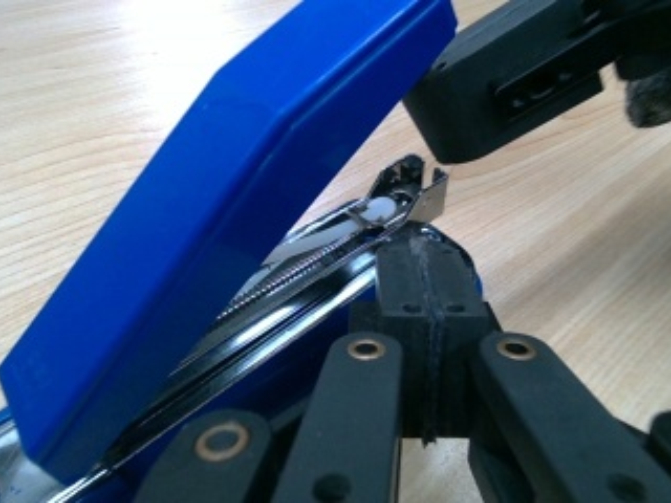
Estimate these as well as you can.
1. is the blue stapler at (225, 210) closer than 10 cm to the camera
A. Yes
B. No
A
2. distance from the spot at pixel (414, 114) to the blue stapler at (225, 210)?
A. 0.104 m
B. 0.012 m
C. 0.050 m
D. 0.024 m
C
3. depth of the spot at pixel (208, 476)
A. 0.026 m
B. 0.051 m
B
